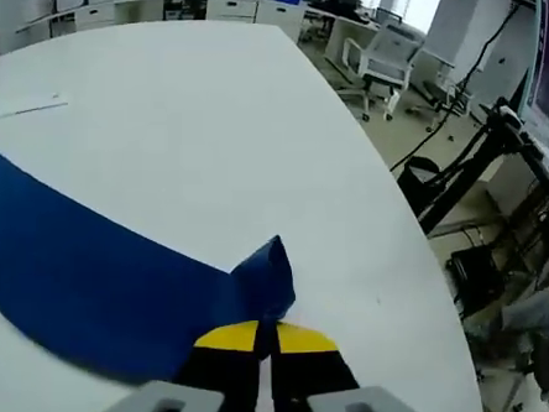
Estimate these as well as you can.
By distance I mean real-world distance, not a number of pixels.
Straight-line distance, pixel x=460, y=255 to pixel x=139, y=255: 1.680 metres.
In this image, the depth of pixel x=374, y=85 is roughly 2.327 metres.
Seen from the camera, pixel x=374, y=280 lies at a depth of 0.207 metres.
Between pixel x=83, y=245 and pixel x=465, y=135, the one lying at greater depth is pixel x=465, y=135.
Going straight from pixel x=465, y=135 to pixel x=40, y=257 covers 3.807 metres.
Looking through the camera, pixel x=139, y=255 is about 0.174 metres away.
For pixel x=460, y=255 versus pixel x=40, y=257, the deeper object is pixel x=460, y=255.
